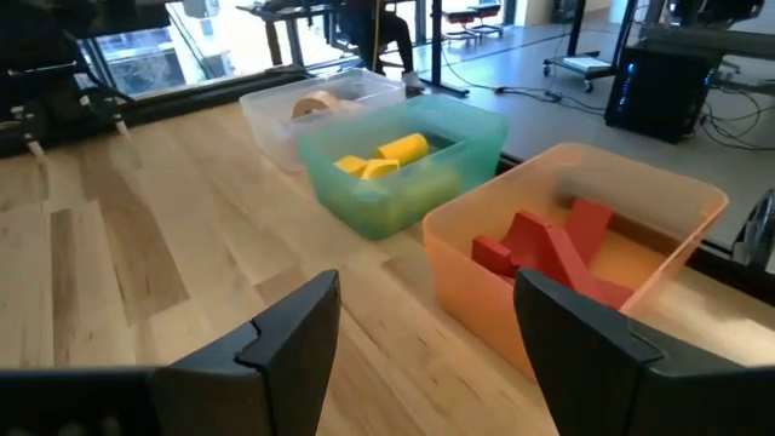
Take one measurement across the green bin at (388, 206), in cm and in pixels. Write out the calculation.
True size ≈ 20.0 cm
Edge pixels: (316, 195), (508, 127)
Size in pixels = √((508 − 316)² + (195 − 127)²) = 204 px
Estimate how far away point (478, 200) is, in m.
0.293
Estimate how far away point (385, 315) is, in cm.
28.6
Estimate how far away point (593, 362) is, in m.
0.071
